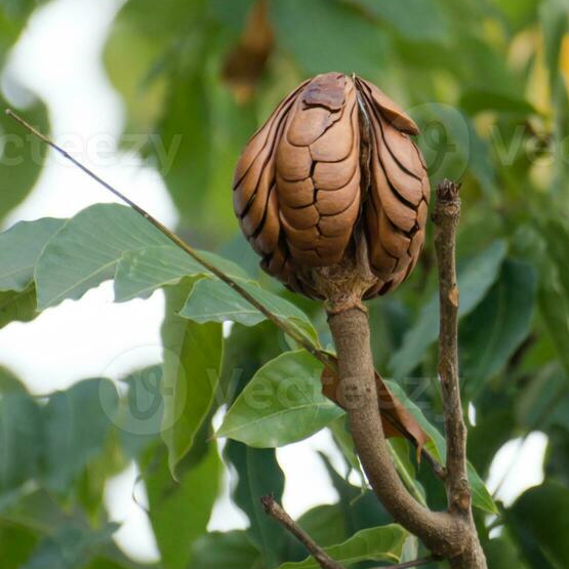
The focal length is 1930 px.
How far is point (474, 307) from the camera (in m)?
0.71
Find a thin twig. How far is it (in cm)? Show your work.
Position in the image: (451, 343)
Edges: (445, 180), (460, 510)
Span in pixels = sqrt((460 - 445)^2 + (510 - 180)^2) = 330 px
Real span: about 8.3 cm
Distance from the camera = focal length * real span / span in pixels = 1930 * 8.3 / 330 = 48.5 cm
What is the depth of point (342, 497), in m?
0.69
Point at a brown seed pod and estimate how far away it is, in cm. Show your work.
Position in the image: (335, 191)
Edges: (329, 72), (339, 295)
Span in pixels = sqrt((339 - 329)^2 + (295 - 72)^2) = 223 px
Real span: about 5.8 cm
Distance from the camera = focal length * real span / span in pixels = 1930 * 5.8 / 223 = 50.2 cm
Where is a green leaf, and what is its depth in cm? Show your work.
Position in the image: (188, 374)
Edges: (173, 473), (188, 286)
Span in pixels = sqrt((188 - 173)^2 + (473 - 286)^2) = 188 px
Real span: about 5.6 cm
Distance from the camera = focal length * real span / span in pixels = 1930 * 5.6 / 188 = 57.5 cm
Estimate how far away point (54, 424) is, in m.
0.79
